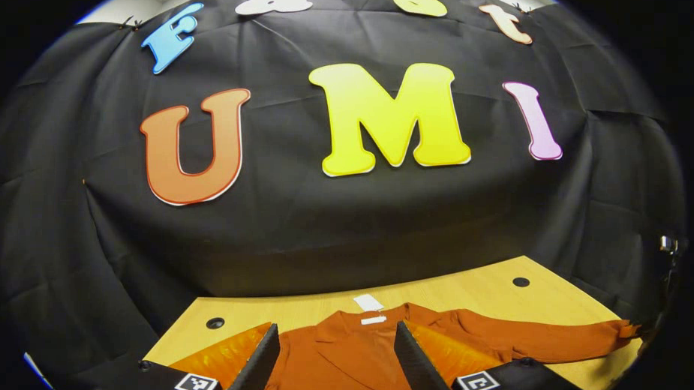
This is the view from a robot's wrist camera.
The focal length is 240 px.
the spot at pixel (x=297, y=187) distance to camera ... 528 mm.
the spot at pixel (x=202, y=319) depth from viewpoint ... 486 mm.
camera-to-spot at pixel (x=157, y=250) distance ... 528 mm.
the spot at pixel (x=503, y=176) distance from lens ... 551 mm.
point-to-point distance the spot at pixel (x=157, y=250)–the spot at pixel (x=434, y=286) ... 814 mm.
